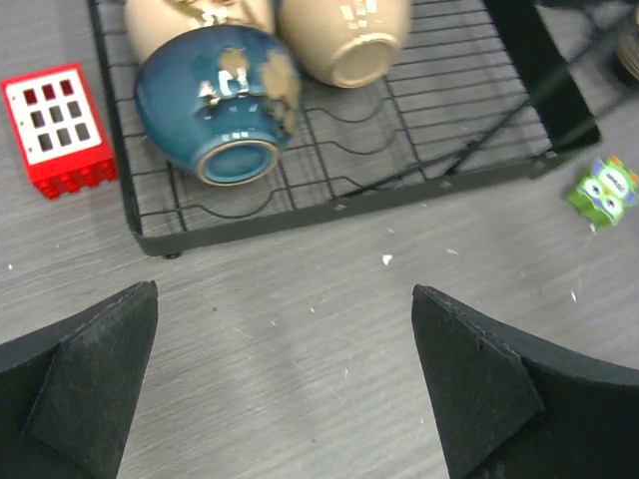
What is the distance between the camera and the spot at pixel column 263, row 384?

0.333 meters

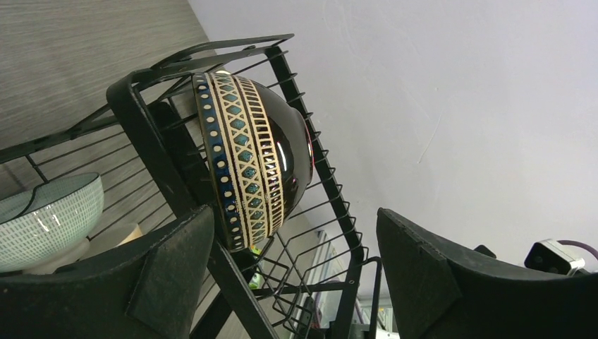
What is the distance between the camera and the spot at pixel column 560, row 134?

0.577 meters

